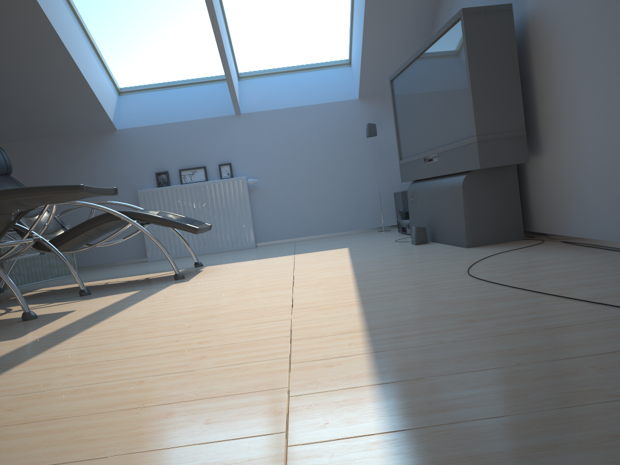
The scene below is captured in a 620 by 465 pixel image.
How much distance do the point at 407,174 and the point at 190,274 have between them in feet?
6.65

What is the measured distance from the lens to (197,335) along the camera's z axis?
196 cm

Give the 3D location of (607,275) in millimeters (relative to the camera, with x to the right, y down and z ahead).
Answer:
(1152, 165, 2079)

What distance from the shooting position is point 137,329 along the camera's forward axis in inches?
87.4

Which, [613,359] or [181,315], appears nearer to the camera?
[613,359]

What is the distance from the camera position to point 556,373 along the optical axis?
3.75ft

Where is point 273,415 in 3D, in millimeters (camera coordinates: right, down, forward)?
(-77, 382, 1122)

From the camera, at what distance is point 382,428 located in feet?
3.25

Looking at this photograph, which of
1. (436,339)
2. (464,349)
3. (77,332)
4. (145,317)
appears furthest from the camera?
(145,317)

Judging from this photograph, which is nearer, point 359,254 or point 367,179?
point 359,254

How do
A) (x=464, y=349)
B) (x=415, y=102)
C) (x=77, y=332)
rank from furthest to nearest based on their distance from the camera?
1. (x=415, y=102)
2. (x=77, y=332)
3. (x=464, y=349)

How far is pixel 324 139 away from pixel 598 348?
4976 millimetres

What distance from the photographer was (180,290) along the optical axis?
128 inches

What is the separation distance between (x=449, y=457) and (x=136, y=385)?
91 centimetres

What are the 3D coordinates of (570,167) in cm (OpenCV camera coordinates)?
(144, -36, 297)

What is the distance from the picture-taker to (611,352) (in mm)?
1229

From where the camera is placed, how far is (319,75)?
20.4 ft

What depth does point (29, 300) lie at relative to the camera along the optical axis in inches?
149

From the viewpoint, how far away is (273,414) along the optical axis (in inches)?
44.3

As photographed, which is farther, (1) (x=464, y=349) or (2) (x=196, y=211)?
(2) (x=196, y=211)

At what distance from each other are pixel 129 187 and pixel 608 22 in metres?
4.93

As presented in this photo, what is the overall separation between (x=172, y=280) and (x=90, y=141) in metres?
2.92

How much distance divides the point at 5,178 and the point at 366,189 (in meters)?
3.55
